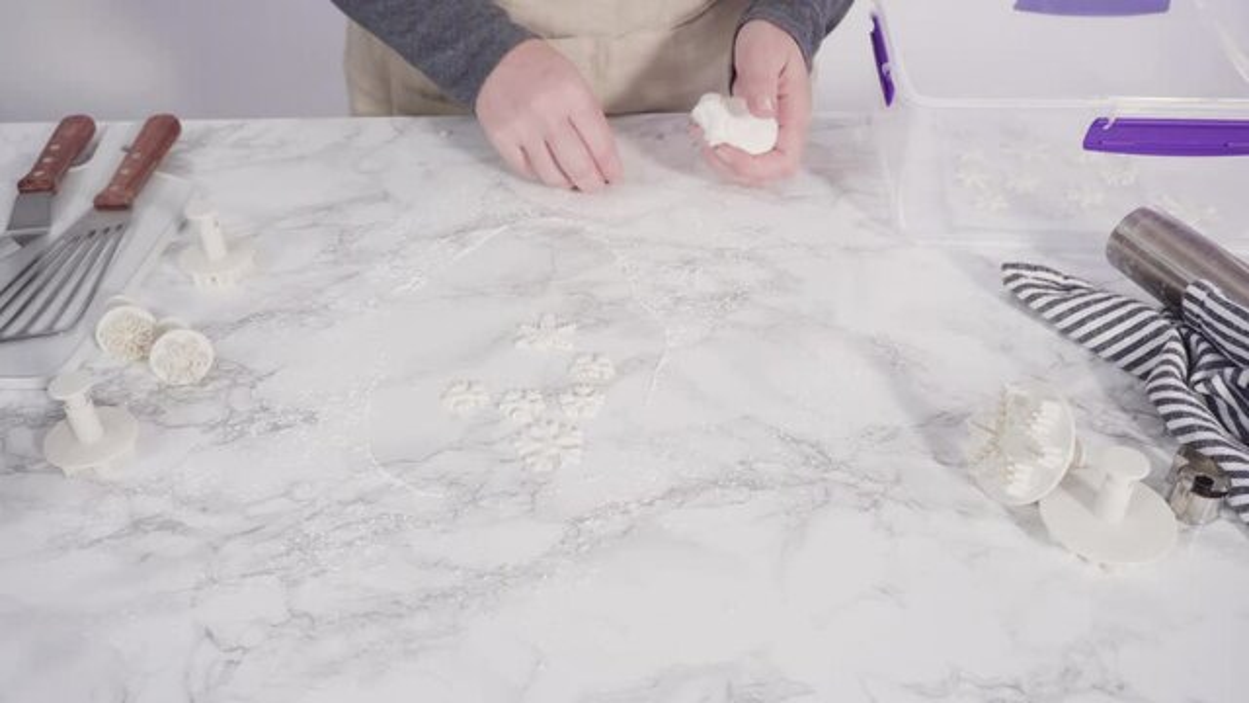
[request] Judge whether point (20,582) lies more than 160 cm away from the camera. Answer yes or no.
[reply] no
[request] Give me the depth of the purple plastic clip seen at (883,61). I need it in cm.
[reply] 115 cm
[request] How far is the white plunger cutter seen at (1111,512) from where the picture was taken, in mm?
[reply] 940 mm
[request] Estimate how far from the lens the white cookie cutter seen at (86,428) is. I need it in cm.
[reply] 98 cm
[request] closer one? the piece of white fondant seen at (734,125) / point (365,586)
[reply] point (365,586)
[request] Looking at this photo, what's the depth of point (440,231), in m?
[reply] 1.14 m
